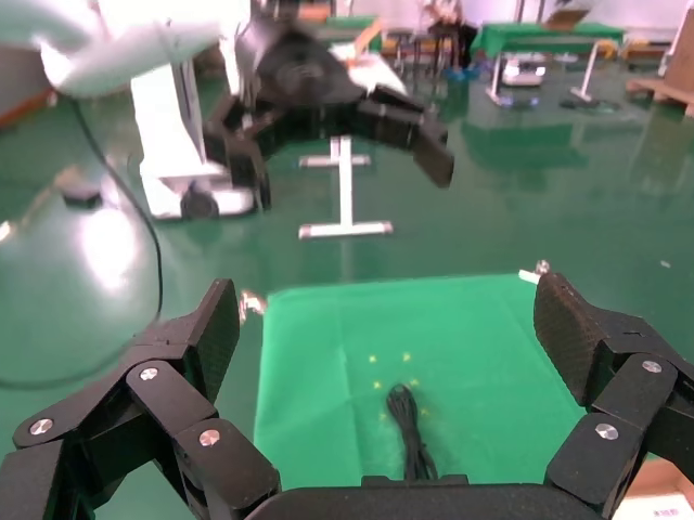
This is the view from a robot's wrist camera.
camera to the point at <682, 418> distance pls
Measure in cm. A rough figure will do. Answer: 9 cm.
Range to the point at <398, 494>? Measure in cm. A rough figure will do. Answer: 7 cm.
Compare the point at <99, 415> with the point at <591, 479>: which one is closer to the camera? Answer: The point at <591, 479>.
Need the closer of the point at <645, 345> and the point at <621, 413> to the camera. Answer: The point at <621, 413>.
